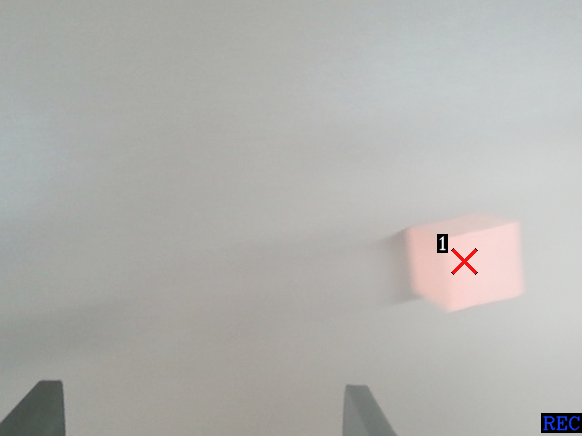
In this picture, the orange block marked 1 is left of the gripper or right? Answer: right
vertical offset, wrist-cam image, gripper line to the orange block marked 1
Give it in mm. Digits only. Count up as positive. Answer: 21
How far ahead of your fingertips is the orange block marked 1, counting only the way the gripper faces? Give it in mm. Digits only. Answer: 206
